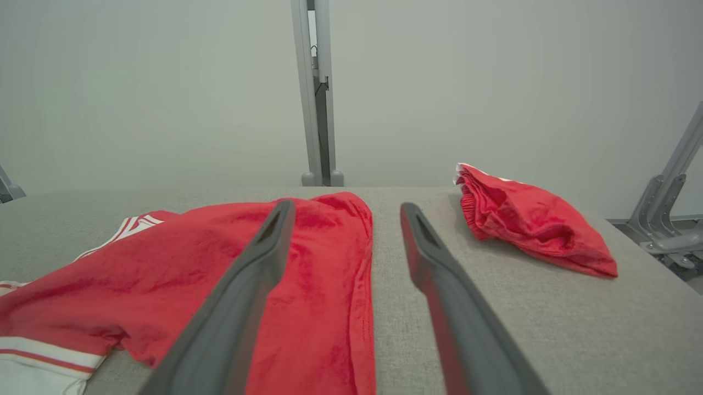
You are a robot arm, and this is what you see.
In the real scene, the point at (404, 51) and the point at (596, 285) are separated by 581 mm, point to point.
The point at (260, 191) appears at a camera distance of 456 mm.
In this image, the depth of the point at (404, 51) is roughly 630 mm.
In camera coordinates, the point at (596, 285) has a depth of 259 mm.
